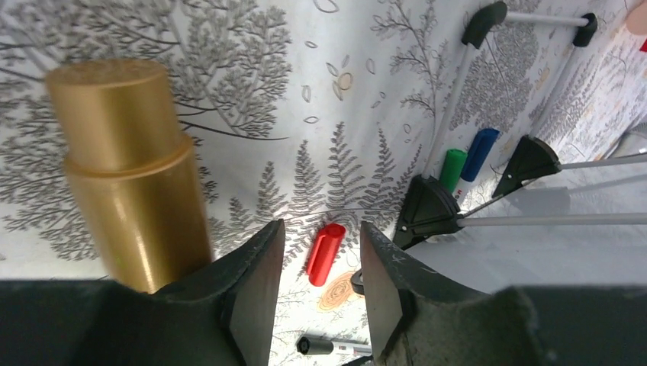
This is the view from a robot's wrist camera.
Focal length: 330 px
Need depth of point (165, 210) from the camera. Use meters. 0.086 meters.
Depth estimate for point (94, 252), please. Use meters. 0.112 meters.
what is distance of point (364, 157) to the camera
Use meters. 0.173 meters.
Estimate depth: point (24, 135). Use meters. 0.083 meters.
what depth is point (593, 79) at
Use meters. 0.325 meters.
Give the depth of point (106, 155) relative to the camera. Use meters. 0.075 meters.
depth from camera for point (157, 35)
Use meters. 0.089 meters.
